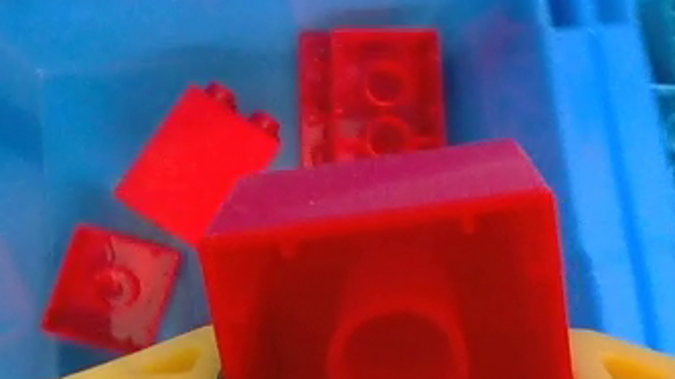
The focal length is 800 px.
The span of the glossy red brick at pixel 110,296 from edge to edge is 3.2 cm.
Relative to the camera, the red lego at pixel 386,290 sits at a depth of 7.1 cm.
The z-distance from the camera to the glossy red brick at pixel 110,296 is 23.0 cm.
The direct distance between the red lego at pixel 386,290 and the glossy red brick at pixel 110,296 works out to 18.4 cm.
